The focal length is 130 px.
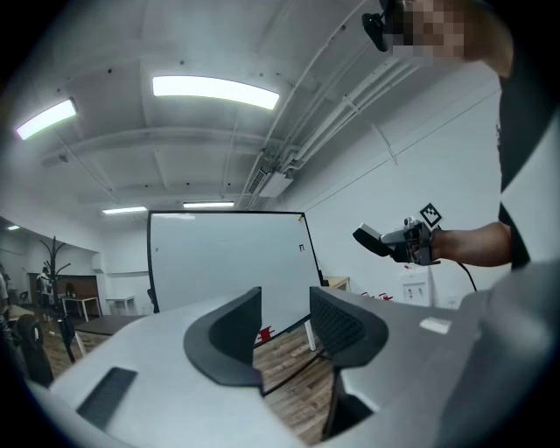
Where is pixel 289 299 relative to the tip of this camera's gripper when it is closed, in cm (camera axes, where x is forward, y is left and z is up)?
(79.8, -4.8, -52.2)

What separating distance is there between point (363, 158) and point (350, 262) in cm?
162.0

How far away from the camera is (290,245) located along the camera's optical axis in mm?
1077

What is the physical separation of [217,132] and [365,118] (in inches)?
93.48

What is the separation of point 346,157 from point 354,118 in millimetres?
679

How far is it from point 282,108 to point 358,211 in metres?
1.766

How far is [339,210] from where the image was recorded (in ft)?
6.973

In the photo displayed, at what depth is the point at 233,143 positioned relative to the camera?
218.1cm

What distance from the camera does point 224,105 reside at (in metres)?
1.554

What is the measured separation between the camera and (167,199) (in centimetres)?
288.5

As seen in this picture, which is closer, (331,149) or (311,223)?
(331,149)

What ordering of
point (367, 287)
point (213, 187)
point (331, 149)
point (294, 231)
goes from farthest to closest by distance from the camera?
point (213, 187) > point (331, 149) > point (367, 287) > point (294, 231)

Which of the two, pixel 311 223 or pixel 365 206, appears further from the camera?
pixel 311 223

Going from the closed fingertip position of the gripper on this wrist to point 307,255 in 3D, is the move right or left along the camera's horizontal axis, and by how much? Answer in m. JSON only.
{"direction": "right", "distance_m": 0.225}

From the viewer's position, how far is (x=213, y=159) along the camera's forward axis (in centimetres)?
260.1

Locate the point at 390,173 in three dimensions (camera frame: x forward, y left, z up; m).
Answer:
(1.352, -1.397, 0.636)

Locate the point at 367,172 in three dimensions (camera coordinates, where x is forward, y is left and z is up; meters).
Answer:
(1.640, -1.228, 0.726)

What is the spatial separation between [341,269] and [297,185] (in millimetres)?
2096

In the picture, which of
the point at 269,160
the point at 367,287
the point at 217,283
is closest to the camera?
the point at 217,283

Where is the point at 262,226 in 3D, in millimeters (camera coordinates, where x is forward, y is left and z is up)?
(973, 146, -23)

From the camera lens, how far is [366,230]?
12.57 inches

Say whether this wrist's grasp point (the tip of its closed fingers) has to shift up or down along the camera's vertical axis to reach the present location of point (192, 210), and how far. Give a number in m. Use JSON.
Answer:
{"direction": "up", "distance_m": 0.131}

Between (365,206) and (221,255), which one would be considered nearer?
(221,255)

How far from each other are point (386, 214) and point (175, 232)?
2129 millimetres

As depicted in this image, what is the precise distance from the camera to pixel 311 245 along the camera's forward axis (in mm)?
1236

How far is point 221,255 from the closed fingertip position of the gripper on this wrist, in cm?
74.4

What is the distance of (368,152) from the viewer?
156.2 centimetres
